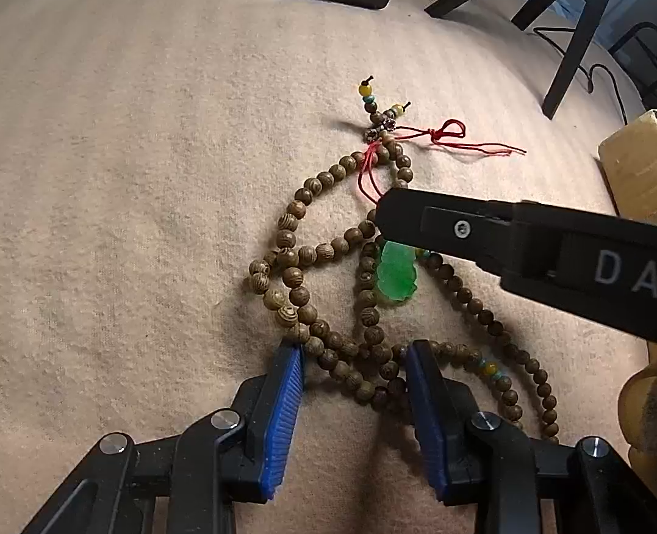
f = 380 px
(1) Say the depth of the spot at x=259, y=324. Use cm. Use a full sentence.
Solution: Along the camera's viewing axis, the spot at x=259, y=324 is 12.1 cm out.
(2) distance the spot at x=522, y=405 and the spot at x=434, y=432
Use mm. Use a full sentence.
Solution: From the spot at x=522, y=405 to the spot at x=434, y=432 it is 89 mm.
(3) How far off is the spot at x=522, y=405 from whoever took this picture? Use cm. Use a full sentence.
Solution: The spot at x=522, y=405 is at a depth of 13.8 cm.
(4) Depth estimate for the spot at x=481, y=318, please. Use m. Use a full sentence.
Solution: The spot at x=481, y=318 is at a depth of 0.145 m.
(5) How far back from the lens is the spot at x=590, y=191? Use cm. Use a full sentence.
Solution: The depth of the spot at x=590, y=191 is 21.2 cm.
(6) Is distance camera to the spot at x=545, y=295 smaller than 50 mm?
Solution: no
